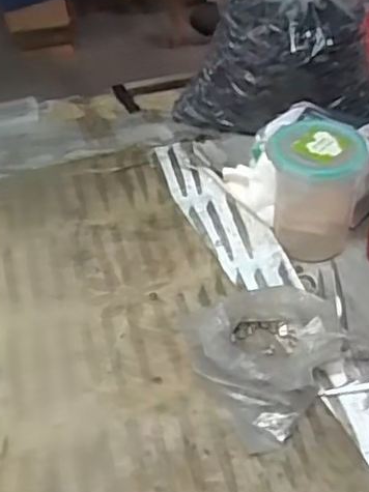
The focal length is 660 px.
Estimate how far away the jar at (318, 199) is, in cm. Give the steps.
Edges: (318, 119), (318, 262)
Real size ≈ 12.5 cm
Size in the image = 262 − 119 = 143 px
Depth = focal length × real size / size in the image = 660 × 12.5 / 143 = 57.7 cm
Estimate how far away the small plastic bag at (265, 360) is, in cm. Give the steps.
Edges: (198, 310), (285, 442)
Real size ≈ 11.9 cm
Size in the image = √((285 − 198)² + (442 − 310)²) = 158 px
Depth = focal length × real size / size in the image = 660 × 11.9 / 158 = 49.7 cm
